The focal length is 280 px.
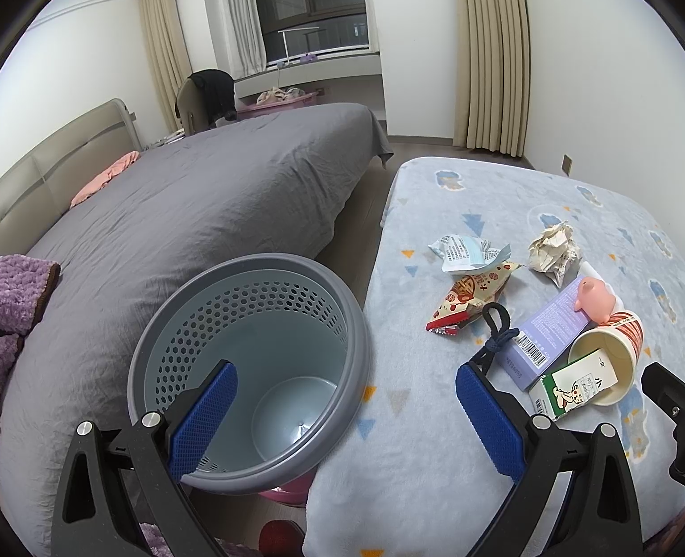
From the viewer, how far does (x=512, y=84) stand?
1.210 metres

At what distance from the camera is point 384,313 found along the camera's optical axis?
0.859ft

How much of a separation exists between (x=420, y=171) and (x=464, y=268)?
338 millimetres

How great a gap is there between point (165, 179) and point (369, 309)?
821 mm

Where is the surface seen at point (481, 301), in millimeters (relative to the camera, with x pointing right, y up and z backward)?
(129, -21, -231)

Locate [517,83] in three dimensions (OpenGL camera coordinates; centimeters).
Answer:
(115.0, 130.8, -118.4)

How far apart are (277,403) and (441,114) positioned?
81.88 inches

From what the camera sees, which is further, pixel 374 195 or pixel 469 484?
pixel 374 195

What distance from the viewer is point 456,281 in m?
0.256

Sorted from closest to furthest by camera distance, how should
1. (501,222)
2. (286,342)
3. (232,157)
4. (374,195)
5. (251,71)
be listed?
(501,222)
(286,342)
(232,157)
(374,195)
(251,71)

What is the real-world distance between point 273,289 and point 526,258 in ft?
1.086

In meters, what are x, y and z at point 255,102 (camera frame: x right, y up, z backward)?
(-0.858, 1.725, -2.183)

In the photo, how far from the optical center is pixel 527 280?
0.873 ft

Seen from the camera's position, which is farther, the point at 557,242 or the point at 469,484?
the point at 557,242

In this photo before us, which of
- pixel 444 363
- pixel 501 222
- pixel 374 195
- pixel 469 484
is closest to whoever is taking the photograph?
pixel 469 484

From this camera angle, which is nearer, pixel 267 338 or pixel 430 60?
pixel 267 338

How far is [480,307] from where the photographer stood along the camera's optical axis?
0.226 meters

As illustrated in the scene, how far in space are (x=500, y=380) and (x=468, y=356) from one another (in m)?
0.037

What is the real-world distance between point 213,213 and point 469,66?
6.132 feet

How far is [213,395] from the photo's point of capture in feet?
0.285

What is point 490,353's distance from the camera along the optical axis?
0.190m

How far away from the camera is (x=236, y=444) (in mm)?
368

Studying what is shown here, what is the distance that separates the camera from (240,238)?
0.473 metres
